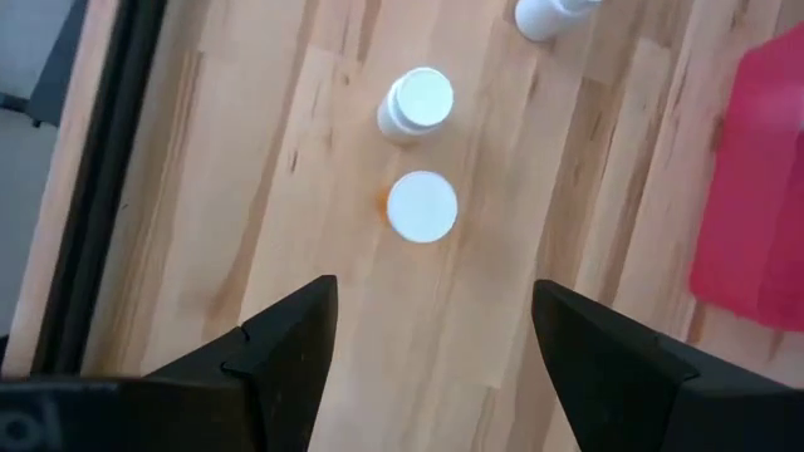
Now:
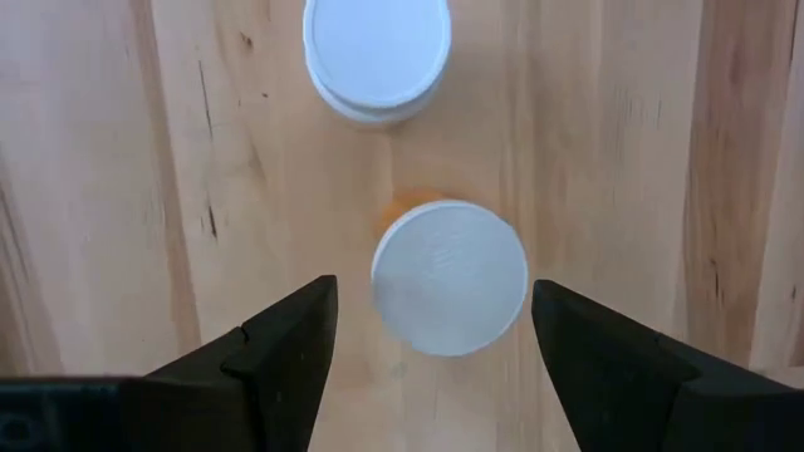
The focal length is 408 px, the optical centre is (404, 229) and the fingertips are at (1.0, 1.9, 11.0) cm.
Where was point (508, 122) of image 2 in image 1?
[462, 161]
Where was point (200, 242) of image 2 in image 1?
[284, 169]
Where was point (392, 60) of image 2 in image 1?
[427, 108]
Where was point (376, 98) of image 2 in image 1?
[417, 120]
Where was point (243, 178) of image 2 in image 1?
[320, 142]
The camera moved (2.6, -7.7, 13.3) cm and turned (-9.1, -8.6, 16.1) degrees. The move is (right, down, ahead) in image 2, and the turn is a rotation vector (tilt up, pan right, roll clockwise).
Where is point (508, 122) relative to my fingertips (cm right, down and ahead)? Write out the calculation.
Same point in image 1: (462, 161)
Lens distortion: small
Corrected for the turn = (462, 161) rotated by (9.1, 8.6, -16.1) degrees = (497, 66)
Shift in y = 66 − 122 = -56 px
Pixels from centre = 66 − 229 = -163 px
Depth = (focal length × move down − pixels from centre × move ahead) ÷ shift = (408 × (-7.7) − (-163) × 13.3) ÷ (-56) = (-3141.6 − (-2167.9)) ÷ (-56) = -973.7 ÷ (-56) = 17.4 cm
Right of the camera = (x − centre x) × depth ÷ focal length = (508 − 404) × 17.4 ÷ 408 = 4.4 cm
Down from the camera = (y − centre y) × depth ÷ focal length = (122 − 229) × 17.4 ÷ 408 = -4.6 cm
From the fingertips = (right, down, depth) − fingertips = (4.4, -4.6, 17.4) − (1.0, 1.9, 11.0) = (3.4, -6.5, 6.4) cm
Between the fingers? no
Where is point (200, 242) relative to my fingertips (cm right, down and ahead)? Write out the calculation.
Same point in image 1: (284, 169)
Lens distortion: small
Corrected for the turn = (284, 169) rotated by (9.1, 8.6, -16.1) degrees = (324, 132)
Shift in x = 324 − 200 = 124 px
Pixels from centre = 324 − 404 = -80 px
Depth = (focal length × move right − pixels from centre × move ahead) ÷ shift = (408 × 2.6 − (-80) × 13.3) ÷ 124 = (1060.8 − (-1064)) ÷ 124 = 2124.8 ÷ 124 = 17.1 cm
Right of the camera = (x − centre x) × depth ÷ focal length = (200 − 404) × 17.1 ÷ 408 = -8.6 cm
Down from the camera = (y − centre y) × depth ÷ focal length = (242 − 229) × 17.1 ÷ 408 = 0.5 cm
From the fingertips = (right, down, depth) − fingertips = (-8.6, 0.5, 17.1) − (1.0, 1.9, 11.0) = (-9.6, -1.4, 6.1) cm
Between the fingers? no
